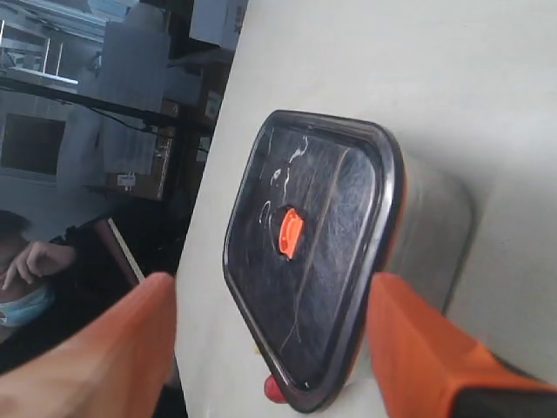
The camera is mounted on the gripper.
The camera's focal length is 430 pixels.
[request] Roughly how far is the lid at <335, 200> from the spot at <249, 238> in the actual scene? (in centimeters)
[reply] 12.5 centimeters
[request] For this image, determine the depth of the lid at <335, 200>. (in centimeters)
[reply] 22.8 centimeters
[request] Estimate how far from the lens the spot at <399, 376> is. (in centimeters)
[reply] 9.7 centimeters
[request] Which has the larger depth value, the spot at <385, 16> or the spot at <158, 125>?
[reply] the spot at <158, 125>
